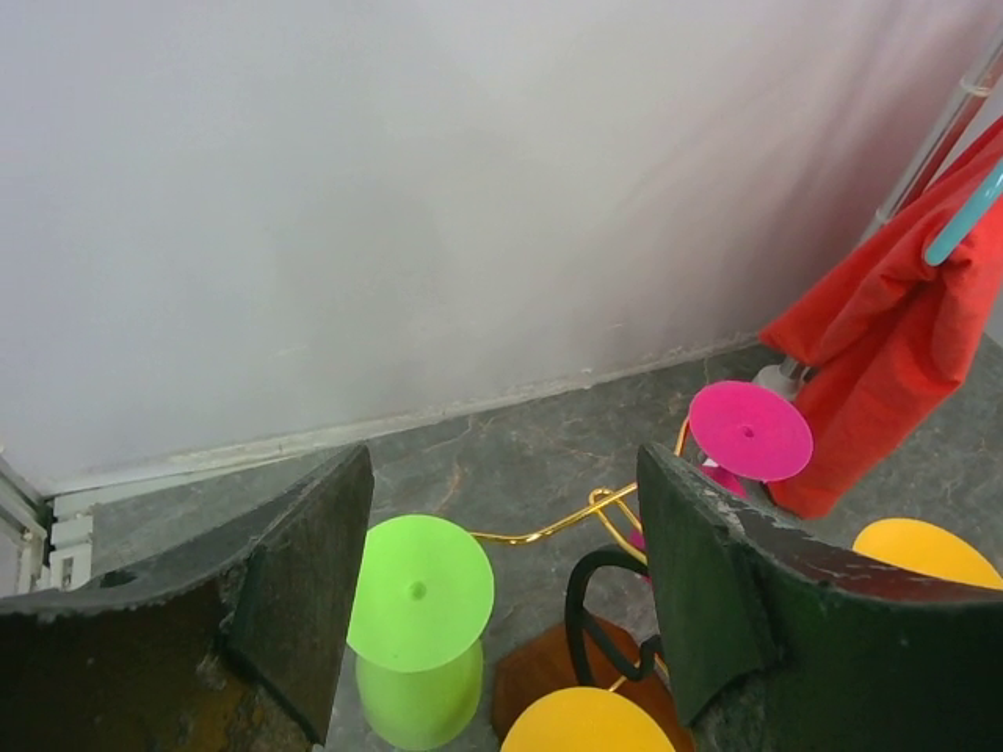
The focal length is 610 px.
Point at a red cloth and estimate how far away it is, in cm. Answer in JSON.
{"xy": [889, 328], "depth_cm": 46.5}
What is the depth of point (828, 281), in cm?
51.7
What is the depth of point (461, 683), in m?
0.33
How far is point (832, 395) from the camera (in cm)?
54.5
